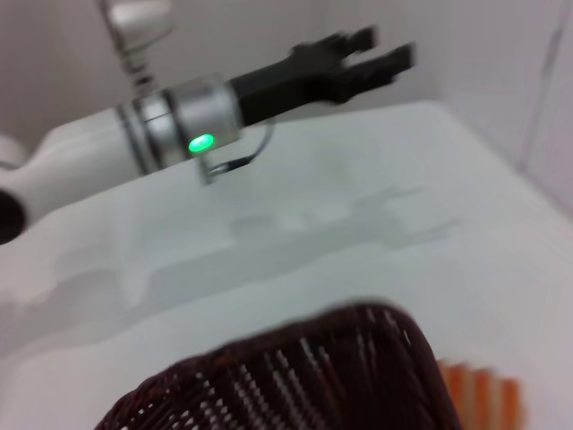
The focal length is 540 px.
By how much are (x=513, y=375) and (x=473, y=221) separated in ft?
0.654

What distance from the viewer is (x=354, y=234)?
2.054ft

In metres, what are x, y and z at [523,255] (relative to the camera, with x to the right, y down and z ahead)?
(0.241, 0.041, 0.572)

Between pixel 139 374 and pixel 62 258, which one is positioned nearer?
pixel 139 374

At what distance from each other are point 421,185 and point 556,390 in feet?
0.988

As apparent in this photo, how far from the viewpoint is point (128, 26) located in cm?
44.3

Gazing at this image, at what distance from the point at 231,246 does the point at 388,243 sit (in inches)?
7.14

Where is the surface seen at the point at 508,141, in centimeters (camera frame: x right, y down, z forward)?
(27.0, -9.3, 68.2)

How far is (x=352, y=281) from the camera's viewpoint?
0.572 metres

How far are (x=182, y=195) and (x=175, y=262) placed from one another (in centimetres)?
14.0

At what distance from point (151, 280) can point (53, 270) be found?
12.8 cm

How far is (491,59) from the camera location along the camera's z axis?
0.674m

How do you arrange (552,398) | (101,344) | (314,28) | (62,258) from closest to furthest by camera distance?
(552,398) < (101,344) < (62,258) < (314,28)

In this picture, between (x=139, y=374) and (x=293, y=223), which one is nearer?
(x=139, y=374)

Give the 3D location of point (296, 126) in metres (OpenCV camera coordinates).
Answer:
(0.007, -0.142, 0.857)

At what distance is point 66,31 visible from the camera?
95.0 centimetres

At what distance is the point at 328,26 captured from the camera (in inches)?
45.21

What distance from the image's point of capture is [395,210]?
0.654 meters

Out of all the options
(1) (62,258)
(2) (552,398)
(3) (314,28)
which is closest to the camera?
(2) (552,398)

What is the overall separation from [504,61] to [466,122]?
0.453ft

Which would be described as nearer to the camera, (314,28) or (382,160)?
(382,160)

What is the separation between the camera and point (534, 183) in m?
0.653

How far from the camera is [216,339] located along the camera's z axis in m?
0.540
